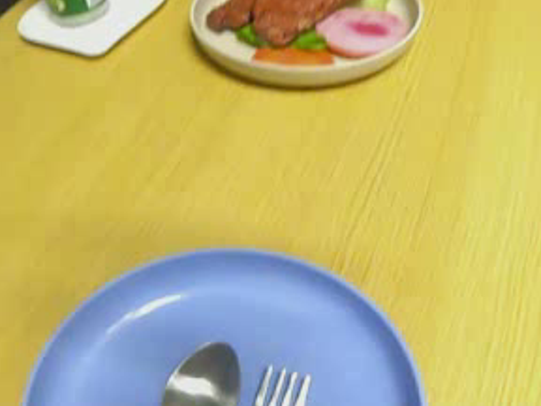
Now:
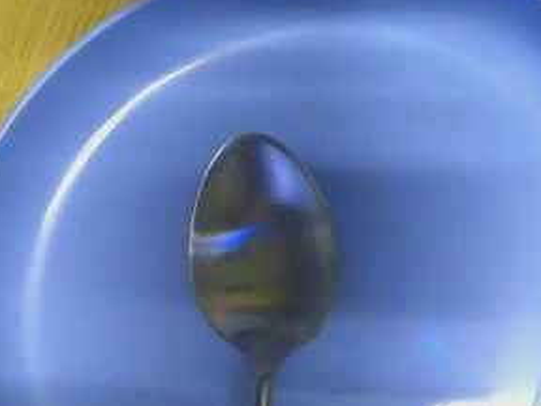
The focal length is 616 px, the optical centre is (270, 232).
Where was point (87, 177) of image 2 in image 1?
[113, 335]
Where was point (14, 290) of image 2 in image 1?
[59, 379]
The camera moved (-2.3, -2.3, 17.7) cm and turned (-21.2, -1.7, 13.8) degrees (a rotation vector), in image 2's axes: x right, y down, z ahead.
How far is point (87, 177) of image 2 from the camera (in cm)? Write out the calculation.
Same point in image 1: (113, 335)
Lens distortion: too large to triangulate
Depth by eye ≈ 17.4 cm
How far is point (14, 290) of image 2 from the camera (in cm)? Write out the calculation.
Same point in image 1: (59, 379)
Lens distortion: too large to triangulate
Depth by eye ≈ 16.7 cm
